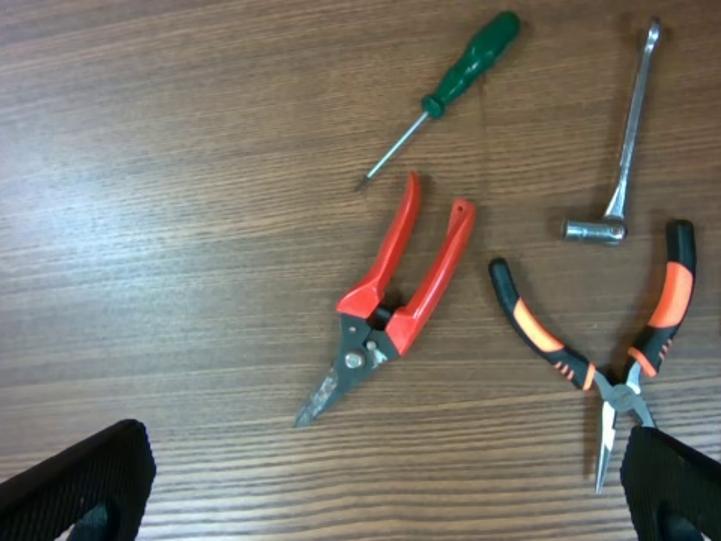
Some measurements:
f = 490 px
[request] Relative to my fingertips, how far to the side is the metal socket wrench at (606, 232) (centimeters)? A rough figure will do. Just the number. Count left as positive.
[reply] -12
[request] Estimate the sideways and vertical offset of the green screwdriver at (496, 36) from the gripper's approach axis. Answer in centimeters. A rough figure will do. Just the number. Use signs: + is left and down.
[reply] (-6, -8)
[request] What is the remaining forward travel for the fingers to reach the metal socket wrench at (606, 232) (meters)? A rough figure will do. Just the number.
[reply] 0.19
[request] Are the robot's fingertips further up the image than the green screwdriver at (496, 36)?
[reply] no
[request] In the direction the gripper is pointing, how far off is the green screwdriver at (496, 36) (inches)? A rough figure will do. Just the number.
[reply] 9
